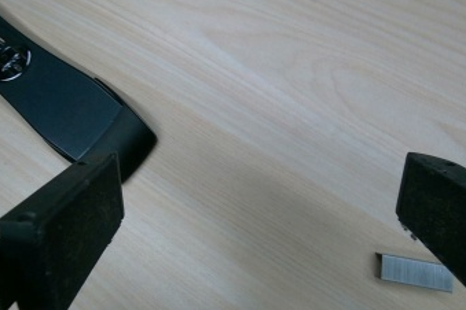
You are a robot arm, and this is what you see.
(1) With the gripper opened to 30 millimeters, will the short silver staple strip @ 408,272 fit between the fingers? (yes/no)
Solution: Yes.
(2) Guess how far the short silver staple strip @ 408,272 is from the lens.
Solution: The short silver staple strip @ 408,272 sits about 0.150 meters away.
